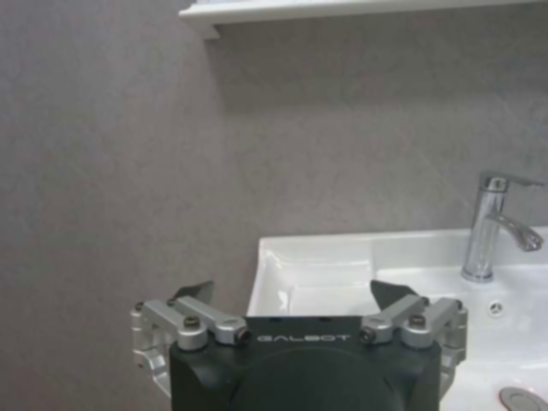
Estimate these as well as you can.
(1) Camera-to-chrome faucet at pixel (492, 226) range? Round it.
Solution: 55 centimetres
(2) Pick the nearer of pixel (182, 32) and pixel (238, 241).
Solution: pixel (182, 32)
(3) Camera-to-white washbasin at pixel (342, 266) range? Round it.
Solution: 62 centimetres
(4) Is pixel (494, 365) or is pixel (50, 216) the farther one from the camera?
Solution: pixel (50, 216)
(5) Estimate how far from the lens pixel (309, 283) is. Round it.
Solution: 61 centimetres
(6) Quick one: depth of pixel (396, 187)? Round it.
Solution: 63 centimetres
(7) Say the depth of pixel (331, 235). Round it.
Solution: 66 centimetres
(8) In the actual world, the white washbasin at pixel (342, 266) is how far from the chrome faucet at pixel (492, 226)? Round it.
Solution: 26 centimetres
